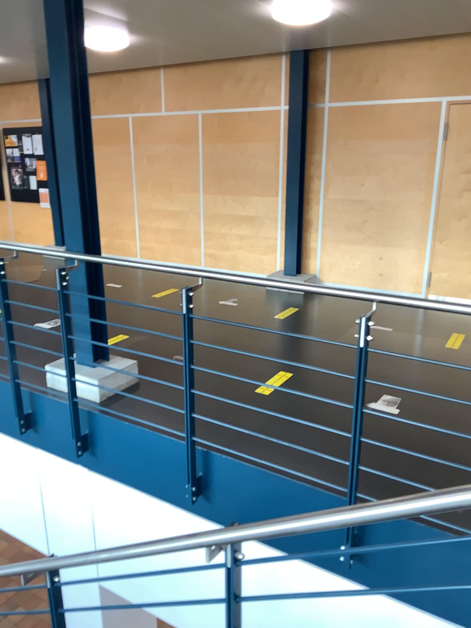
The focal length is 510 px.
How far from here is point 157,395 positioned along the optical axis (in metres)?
3.38

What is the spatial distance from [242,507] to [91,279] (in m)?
1.69

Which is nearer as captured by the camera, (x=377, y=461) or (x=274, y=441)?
(x=377, y=461)

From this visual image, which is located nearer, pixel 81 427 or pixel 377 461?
pixel 377 461

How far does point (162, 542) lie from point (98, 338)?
6.28 feet

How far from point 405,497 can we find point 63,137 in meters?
2.89

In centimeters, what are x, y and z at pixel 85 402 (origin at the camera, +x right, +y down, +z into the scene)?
(-95, 61, 327)

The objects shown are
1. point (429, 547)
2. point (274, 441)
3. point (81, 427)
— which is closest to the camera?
point (429, 547)

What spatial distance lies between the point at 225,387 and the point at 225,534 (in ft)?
6.86

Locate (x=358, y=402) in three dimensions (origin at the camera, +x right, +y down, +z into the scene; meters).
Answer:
(0.51, 0.40, 2.13)

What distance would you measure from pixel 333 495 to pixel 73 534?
6.94 ft

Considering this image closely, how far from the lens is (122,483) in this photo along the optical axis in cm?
321

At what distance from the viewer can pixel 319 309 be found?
4754mm

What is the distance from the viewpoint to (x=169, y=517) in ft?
10.1

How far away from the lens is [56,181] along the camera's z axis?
10.7 ft

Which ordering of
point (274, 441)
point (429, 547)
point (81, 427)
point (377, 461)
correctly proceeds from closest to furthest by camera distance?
point (429, 547) → point (377, 461) → point (274, 441) → point (81, 427)

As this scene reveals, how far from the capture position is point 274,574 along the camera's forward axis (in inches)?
100

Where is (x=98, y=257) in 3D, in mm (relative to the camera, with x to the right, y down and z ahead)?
(-781, -284, 2949)

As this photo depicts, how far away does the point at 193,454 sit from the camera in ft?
9.47

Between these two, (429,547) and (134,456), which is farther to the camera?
(134,456)

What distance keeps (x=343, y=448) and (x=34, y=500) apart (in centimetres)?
243

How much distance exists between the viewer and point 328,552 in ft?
8.38

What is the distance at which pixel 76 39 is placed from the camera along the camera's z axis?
3.03 meters
